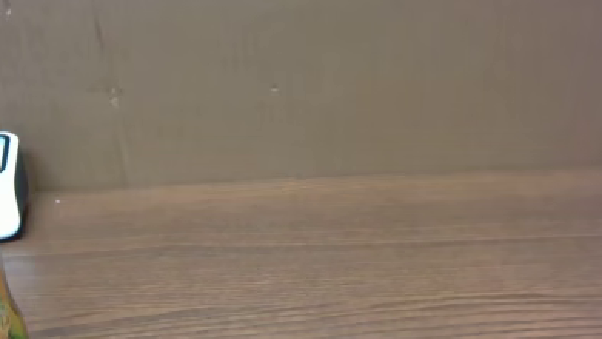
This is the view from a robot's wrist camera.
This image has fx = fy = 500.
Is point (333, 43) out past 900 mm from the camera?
nope
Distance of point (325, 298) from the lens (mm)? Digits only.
411
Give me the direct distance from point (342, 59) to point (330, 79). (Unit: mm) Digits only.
26
